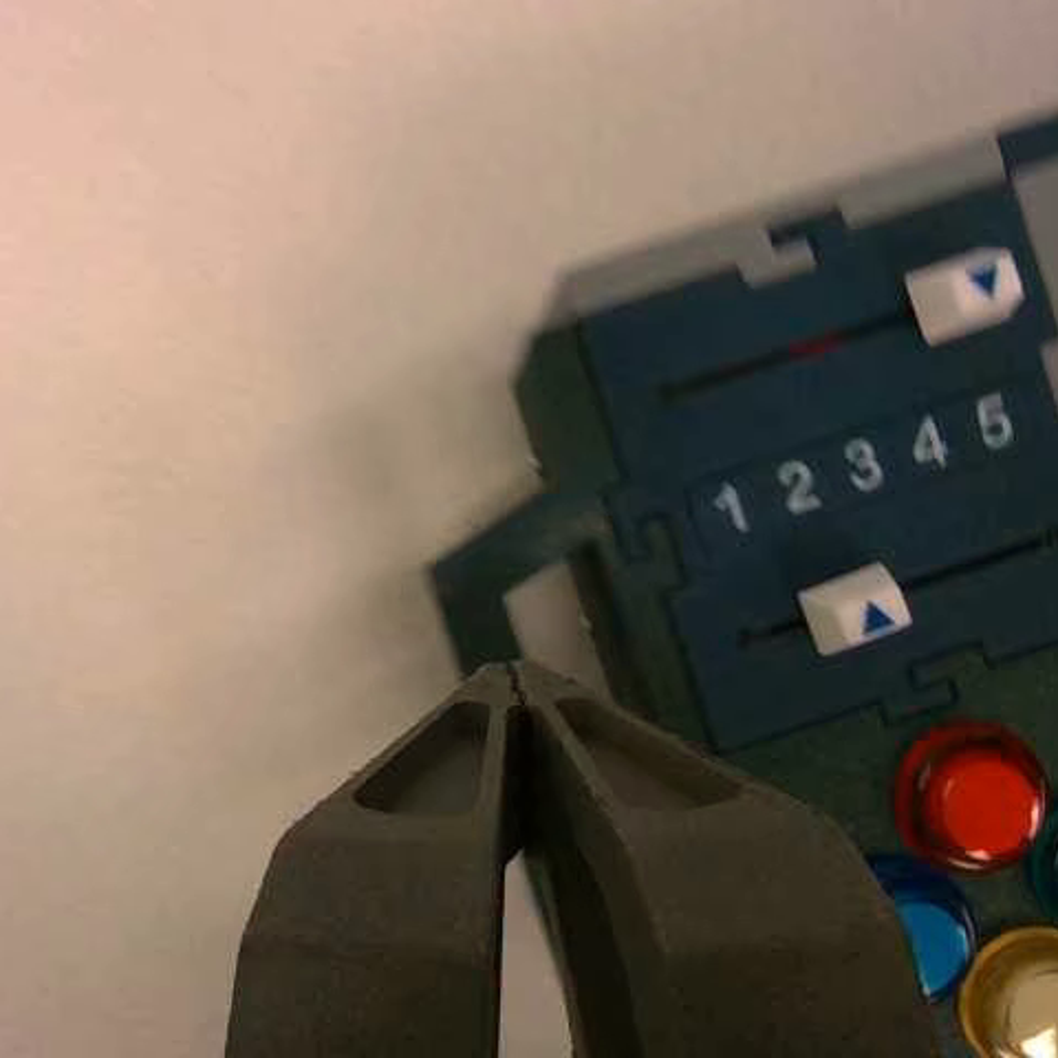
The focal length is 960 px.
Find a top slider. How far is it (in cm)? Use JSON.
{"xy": [964, 289], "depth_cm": 18.7}
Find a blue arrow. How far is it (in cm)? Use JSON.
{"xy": [876, 620], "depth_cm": 18.9}
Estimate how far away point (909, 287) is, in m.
0.196
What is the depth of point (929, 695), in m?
0.203
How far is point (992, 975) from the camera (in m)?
0.200
